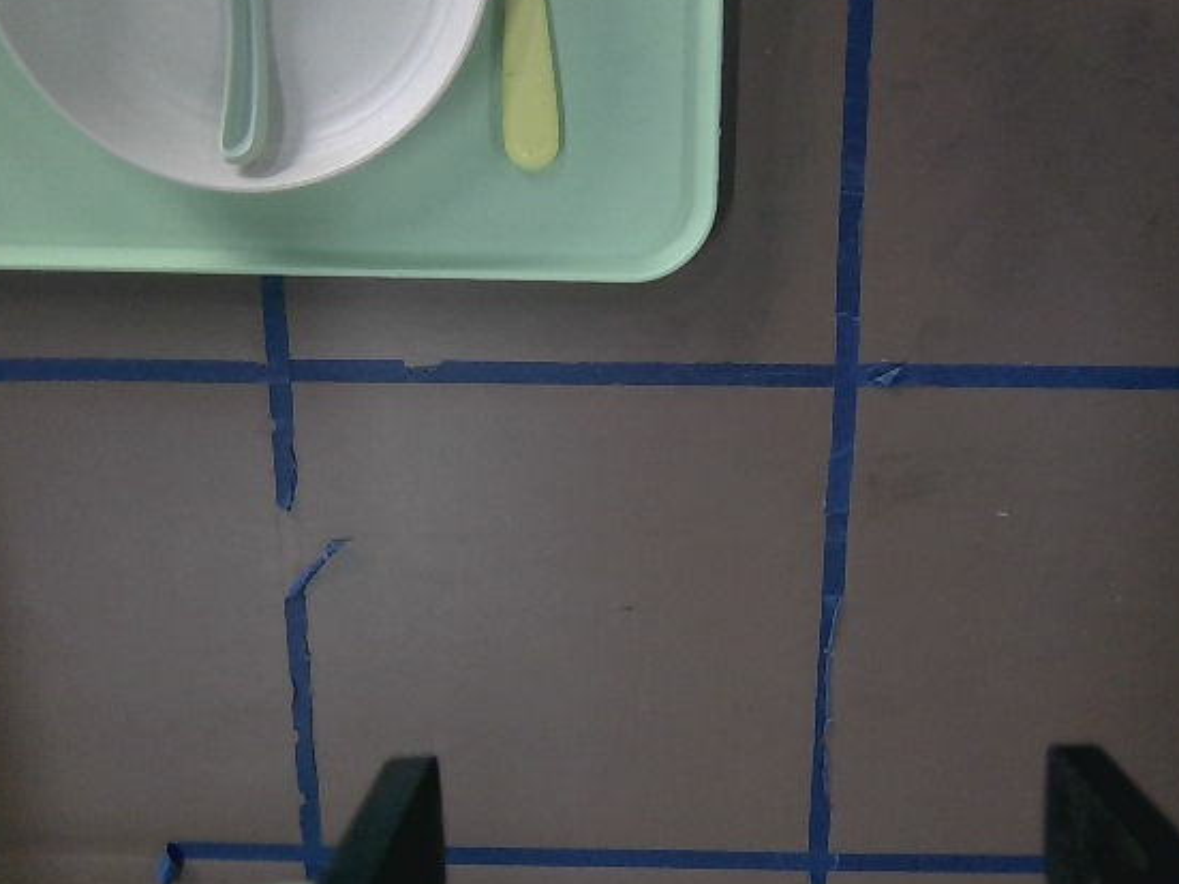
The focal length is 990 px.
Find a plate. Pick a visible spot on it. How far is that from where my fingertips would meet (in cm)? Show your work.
Where the fingertips would meet: pixel (737, 774), depth ≈ 16.0 cm
Plate: pixel (379, 28), depth ≈ 39.0 cm
Ahead = object depth − fingertip depth = 39.0 − 16.0 = 23.0 cm
Right of the fingertips ≈ -12.3 cm
Down from the fingertips ≈ -21.0 cm
Total distance = √(ahead² + right² + down²) = √(23.0² + (-12.3)² + (-21.0)²) = 33.5 cm
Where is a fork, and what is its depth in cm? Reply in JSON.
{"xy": [527, 28], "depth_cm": 39.1}
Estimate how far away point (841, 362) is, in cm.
42.6
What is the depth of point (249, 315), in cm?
42.3
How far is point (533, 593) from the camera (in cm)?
45.1
